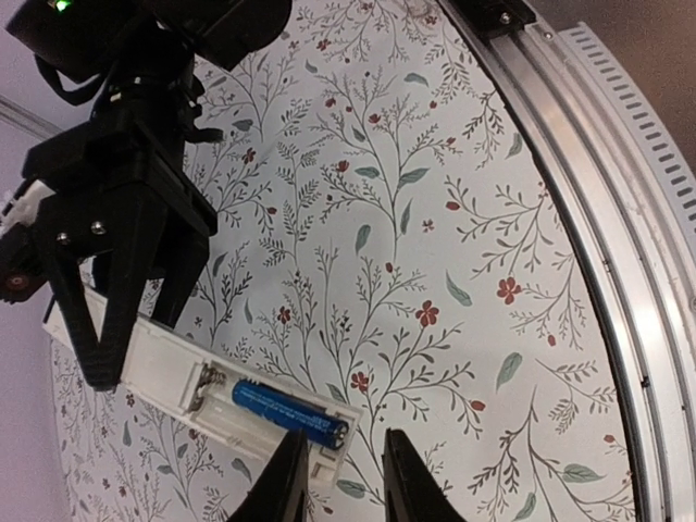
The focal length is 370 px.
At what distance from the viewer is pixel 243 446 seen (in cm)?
11.6

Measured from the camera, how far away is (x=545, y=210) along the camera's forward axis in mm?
255

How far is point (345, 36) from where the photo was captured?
1.258 feet

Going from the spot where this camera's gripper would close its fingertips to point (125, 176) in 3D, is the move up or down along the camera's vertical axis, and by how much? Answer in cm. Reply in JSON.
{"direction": "up", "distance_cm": 8.4}

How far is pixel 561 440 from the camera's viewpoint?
208 millimetres

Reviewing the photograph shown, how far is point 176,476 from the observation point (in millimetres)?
314

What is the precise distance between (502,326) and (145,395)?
0.747 ft

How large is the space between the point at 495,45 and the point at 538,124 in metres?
0.105

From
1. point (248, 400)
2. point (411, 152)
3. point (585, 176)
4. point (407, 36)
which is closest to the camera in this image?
point (248, 400)

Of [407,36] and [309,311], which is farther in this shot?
[407,36]

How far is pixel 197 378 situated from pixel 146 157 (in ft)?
0.290

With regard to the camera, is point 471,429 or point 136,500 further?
point 136,500

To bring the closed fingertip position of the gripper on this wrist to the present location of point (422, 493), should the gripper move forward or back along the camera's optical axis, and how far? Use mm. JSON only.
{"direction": "back", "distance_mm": 30}

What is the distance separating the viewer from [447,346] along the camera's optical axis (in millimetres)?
259

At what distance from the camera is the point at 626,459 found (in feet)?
0.601

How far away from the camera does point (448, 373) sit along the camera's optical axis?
0.253 m

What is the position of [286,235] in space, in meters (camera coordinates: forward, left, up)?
(0.336, 0.053, 0.019)

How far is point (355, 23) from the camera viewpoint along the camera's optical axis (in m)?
0.385

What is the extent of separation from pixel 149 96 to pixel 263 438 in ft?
0.557

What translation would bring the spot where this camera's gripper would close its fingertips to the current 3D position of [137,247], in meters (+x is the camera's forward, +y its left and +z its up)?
(0.035, 0.080, 0.056)

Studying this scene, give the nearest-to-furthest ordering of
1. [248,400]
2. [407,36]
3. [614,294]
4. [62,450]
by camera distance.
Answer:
[248,400]
[614,294]
[407,36]
[62,450]

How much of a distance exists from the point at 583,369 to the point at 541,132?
19.2cm

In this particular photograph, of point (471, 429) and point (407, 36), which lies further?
point (407, 36)

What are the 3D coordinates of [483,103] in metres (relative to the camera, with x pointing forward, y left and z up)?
(0.297, -0.123, 0.135)

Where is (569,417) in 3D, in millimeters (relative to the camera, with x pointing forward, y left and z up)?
(211, -157, -113)

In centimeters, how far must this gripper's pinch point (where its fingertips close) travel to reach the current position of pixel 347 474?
20.4

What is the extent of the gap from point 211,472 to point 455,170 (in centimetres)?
35.6
